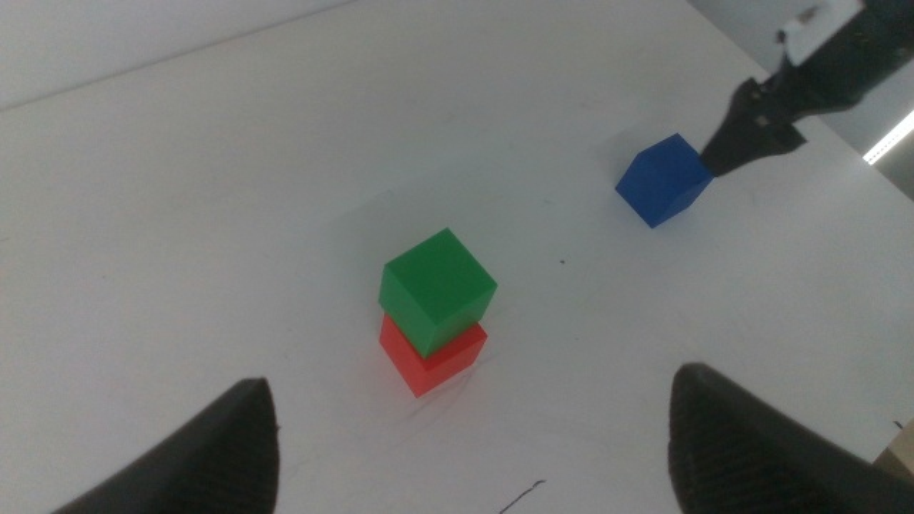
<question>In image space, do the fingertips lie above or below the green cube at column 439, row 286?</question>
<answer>below</answer>
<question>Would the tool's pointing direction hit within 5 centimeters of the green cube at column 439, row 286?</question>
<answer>no</answer>
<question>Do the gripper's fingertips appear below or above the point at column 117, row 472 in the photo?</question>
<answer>above</answer>
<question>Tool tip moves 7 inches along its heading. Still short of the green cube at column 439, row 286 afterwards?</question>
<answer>yes</answer>
